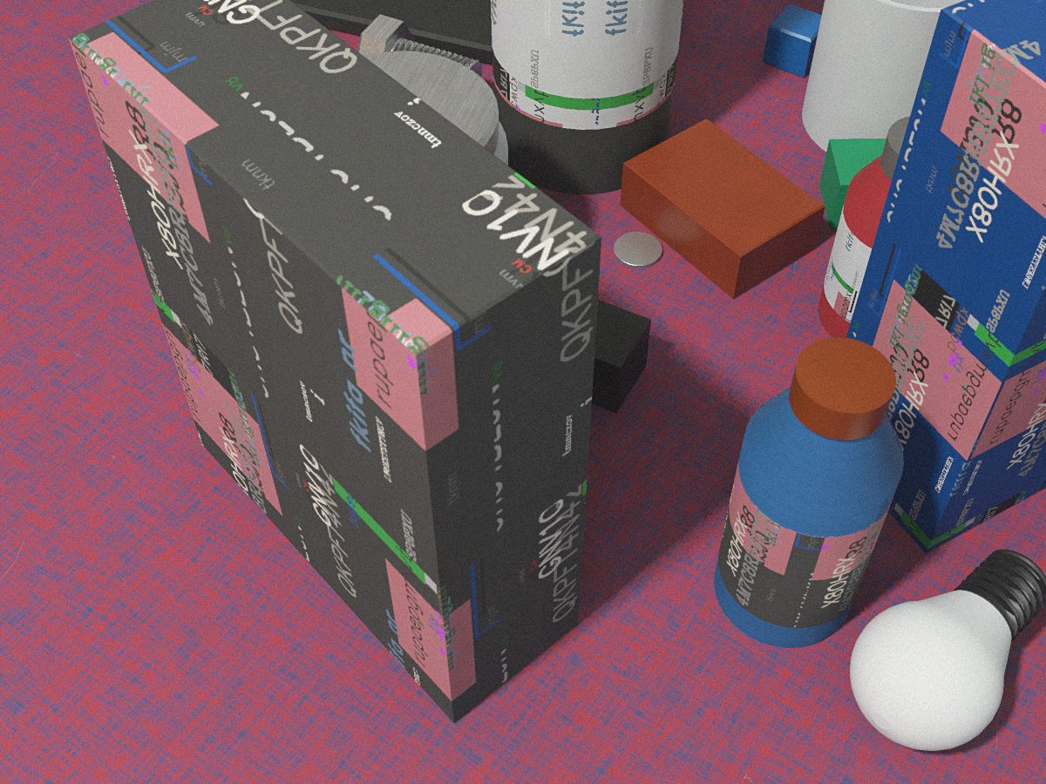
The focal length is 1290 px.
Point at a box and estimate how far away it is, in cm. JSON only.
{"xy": [363, 324], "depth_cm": 31.3}
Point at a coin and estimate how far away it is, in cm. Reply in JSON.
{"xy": [637, 249], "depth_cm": 59.7}
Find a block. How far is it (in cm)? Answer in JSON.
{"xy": [792, 40], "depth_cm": 66.8}
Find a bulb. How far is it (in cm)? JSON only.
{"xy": [946, 655], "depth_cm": 41.3}
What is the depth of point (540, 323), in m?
0.33
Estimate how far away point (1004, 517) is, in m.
0.51
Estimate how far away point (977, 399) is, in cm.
42.8
